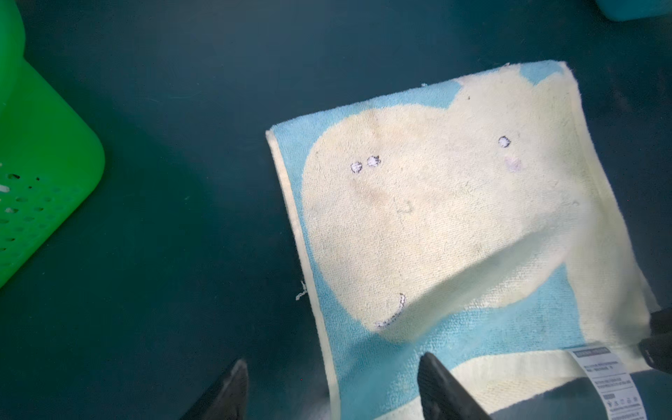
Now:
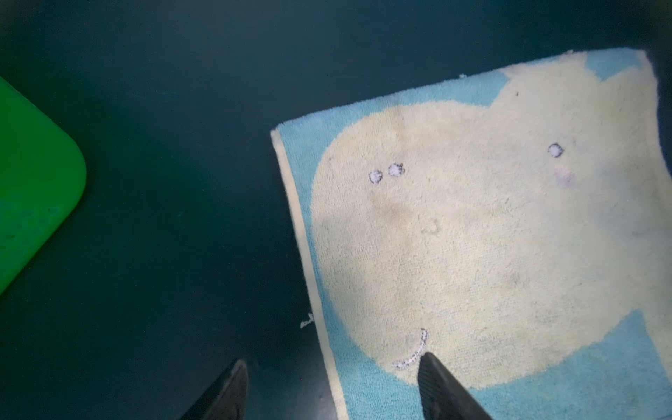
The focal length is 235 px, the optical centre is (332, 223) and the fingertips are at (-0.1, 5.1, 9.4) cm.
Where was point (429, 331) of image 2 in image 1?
[406, 295]
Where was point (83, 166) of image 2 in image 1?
[103, 154]
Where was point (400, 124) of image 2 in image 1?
[375, 123]
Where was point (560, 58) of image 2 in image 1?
[500, 69]
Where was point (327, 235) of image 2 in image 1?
[316, 215]
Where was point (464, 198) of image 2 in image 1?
[432, 183]
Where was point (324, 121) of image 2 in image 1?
[310, 122]
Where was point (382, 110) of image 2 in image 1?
[359, 113]
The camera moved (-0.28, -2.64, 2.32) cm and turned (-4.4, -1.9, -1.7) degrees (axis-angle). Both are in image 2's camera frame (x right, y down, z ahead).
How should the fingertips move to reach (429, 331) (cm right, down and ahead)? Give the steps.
Match in image 1: (406, 295)
Lens distortion: small
Without the rotation = (406, 295) rotated by (4.4, 1.9, 1.7) degrees = (411, 279)
Shift in y = 279 - 331 = -52 px
Pixels from centre = 279 - 223 = 56 px
Depth = (focal length * move down - pixels from centre * move ahead) / shift = (235 * (-2.64) - 56 * 2.32) / (-52) = (-620.4 - 129.92) / (-52) = -750.32 / (-52) = 14.4 cm
Right of the camera ~ 5.9 cm
Down from the camera ~ 6.2 cm
From the fingertips = (right, down, depth) - fingertips = (5.9, 6.2, 14.4) - (-0.1, 5.1, 9.4) = (6.0, 1.1, 5.0) cm
Would the fingertips close on that exact spot? no
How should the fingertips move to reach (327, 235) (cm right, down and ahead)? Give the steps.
Match in image 1: (316, 215)
Lens distortion: small
Without the rotation = (316, 215) rotated by (4.4, 1.9, 1.7) degrees = (324, 197)
Shift in y = 197 - 235 = -38 px
Pixels from centre = 197 - 223 = -26 px
Depth = (focal length * move down - pixels from centre * move ahead) / shift = (235 * (-2.64) - (-26) * 2.32) / (-38) = (-620.4 - (-60.32)) / (-38) = -560.08 / (-38) = 14.7 cm
Right of the camera = (x - centre x) * depth / focal length = (327 - 332) * 14.7 / 235 = -0.3 cm
Down from the camera = (y - centre y) * depth / focal length = (235 - 223) * 14.7 / 235 = 0.8 cm
From the fingertips = (right, down, depth) - fingertips = (-0.3, 0.8, 14.7) - (-0.1, 5.1, 9.4) = (-0.2, -4.3, 5.3) cm
Would the fingertips close on that exact spot? no
